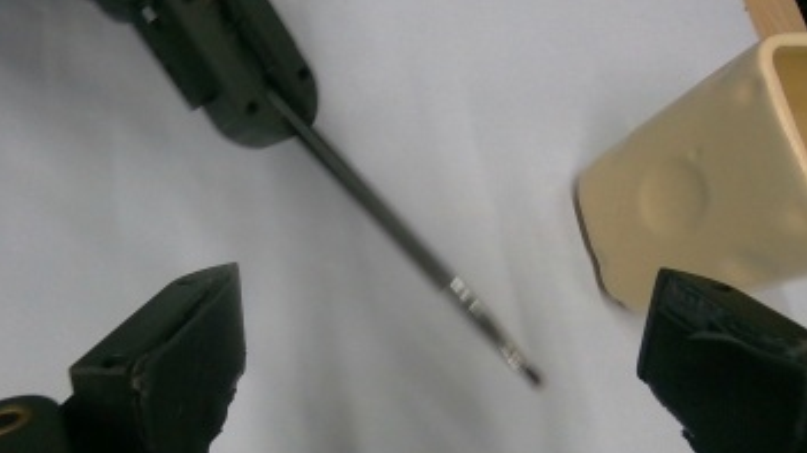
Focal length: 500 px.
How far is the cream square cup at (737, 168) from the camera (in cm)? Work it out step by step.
Actual size ≈ 8.2 cm
Edges: (718, 70), (760, 287)
Size in the image = √((760 − 718)² + (287 − 70)²) = 221 px
Depth = focal length × actual size ÷ size in the image = 500 × 8.2 ÷ 221 = 18.6 cm
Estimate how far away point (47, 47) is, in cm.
21.4
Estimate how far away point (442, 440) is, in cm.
21.3
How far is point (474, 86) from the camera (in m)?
0.270
